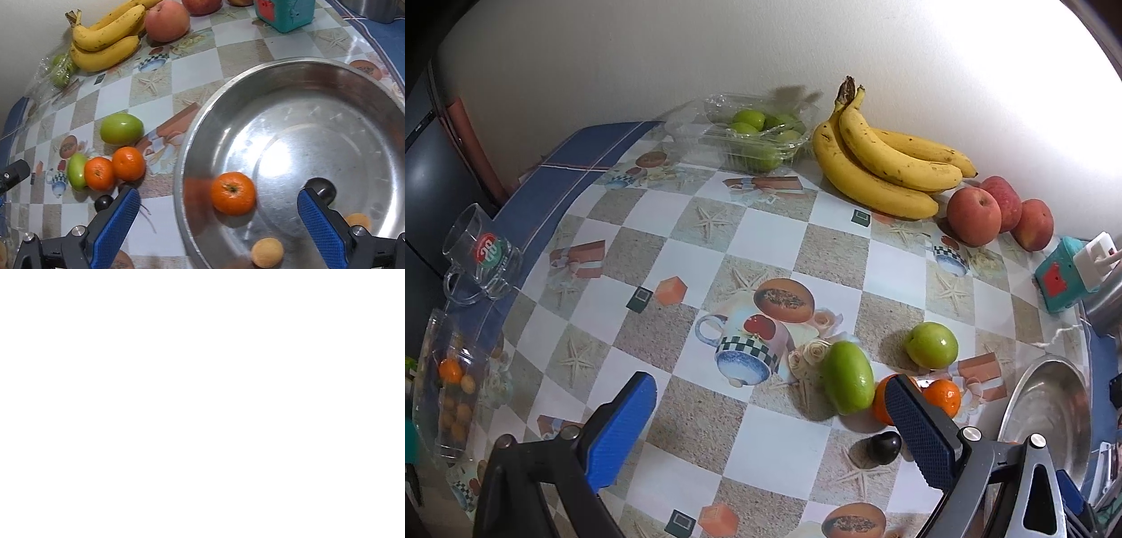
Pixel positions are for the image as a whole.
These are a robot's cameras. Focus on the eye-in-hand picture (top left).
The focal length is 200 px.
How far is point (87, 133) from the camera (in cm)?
25.6
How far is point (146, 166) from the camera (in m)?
0.209
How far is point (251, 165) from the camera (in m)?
0.182
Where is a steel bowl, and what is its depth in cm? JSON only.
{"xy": [380, 111], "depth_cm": 15.1}
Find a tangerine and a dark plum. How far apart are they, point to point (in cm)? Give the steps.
Tangerine: at (233, 193), depth ≈ 14.8 cm
Dark plum: at (327, 188), depth ≈ 13.5 cm
Offset across the image ≈ 7.4 cm
Depth offset = 14.8 − 13.5 = 1.3 cm
Distance = √(offset across the image² + depth offset²) = √(7.4² + 1.3²) = 7.5 cm
